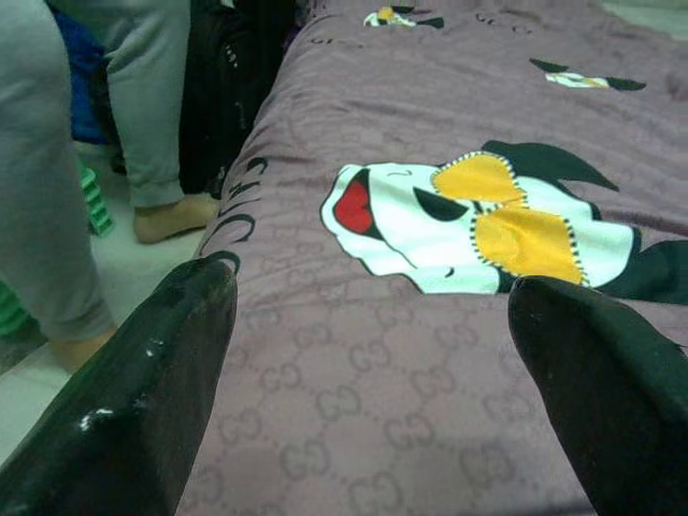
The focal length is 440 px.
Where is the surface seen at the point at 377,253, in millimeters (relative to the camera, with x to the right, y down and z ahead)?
(18, -3, 255)

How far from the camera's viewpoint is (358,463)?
0.480 ft

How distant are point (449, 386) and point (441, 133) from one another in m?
0.286

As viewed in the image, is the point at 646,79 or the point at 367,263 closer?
the point at 367,263

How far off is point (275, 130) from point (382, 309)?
265 mm

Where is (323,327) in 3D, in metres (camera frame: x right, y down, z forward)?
(-0.011, 0.031, 0.197)

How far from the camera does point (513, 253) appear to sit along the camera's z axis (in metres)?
0.260

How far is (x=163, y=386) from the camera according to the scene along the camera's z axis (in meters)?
0.063

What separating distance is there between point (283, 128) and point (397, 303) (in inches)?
10.21

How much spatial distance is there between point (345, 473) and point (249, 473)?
1.30 inches

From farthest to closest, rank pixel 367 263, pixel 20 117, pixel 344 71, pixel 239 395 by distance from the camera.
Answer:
pixel 344 71, pixel 20 117, pixel 367 263, pixel 239 395

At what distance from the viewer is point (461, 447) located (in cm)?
14.5

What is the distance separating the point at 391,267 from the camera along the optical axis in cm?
24.4

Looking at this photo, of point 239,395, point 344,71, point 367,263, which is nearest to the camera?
point 239,395

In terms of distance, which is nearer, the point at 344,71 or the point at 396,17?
the point at 344,71

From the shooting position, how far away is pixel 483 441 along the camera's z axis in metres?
0.146

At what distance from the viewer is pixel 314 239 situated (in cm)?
26.7

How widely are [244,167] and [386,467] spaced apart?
0.301 m

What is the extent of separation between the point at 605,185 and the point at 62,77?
50.8 centimetres

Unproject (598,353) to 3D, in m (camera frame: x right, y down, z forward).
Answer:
(0.041, 0.015, 0.071)

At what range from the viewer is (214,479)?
0.486 ft

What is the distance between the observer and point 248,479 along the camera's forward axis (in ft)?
0.485

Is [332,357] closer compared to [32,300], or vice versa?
[332,357]
